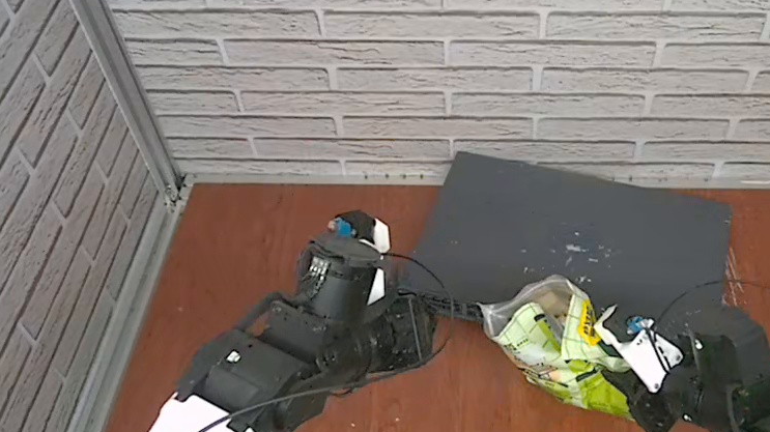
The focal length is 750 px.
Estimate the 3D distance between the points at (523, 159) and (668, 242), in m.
0.28
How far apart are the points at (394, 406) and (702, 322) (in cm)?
44.6
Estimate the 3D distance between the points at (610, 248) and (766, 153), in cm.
34.7
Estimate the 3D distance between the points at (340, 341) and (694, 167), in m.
0.83
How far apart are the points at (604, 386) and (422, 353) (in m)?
0.30
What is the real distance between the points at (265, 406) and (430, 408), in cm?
50.3
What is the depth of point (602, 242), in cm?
110.7
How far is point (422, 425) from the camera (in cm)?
96.1
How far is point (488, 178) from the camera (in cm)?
120.2
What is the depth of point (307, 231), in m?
1.17
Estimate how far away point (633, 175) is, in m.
1.27
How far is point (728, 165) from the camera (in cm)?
125.4
